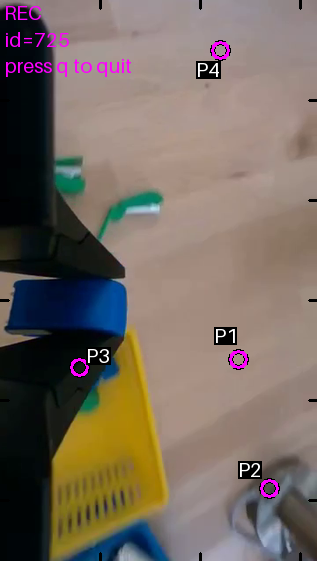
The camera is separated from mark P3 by 2.8 inches.
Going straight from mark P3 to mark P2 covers 14.2 inches.
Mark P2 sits 12.6 inches from the camera.
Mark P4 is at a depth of 10.8 inches.
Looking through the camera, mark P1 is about 12.3 inches away.
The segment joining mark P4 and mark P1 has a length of 12.4 inches.
